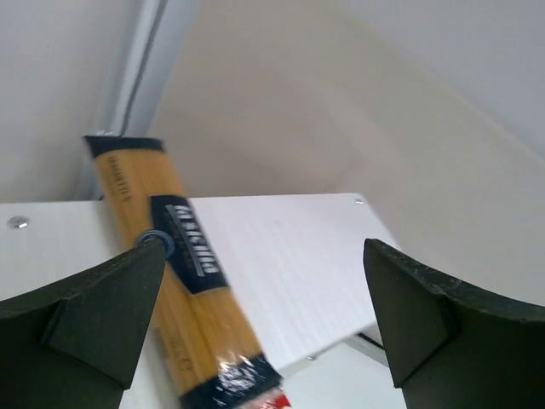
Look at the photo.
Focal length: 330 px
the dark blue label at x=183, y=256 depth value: 26.5 centimetres
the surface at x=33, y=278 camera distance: 23.9 centimetres
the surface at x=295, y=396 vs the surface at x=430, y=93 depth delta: 18.1 centimetres
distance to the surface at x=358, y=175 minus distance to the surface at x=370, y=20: 14.9 centimetres
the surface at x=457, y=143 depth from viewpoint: 52.8 centimetres
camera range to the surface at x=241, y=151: 63.6 centimetres
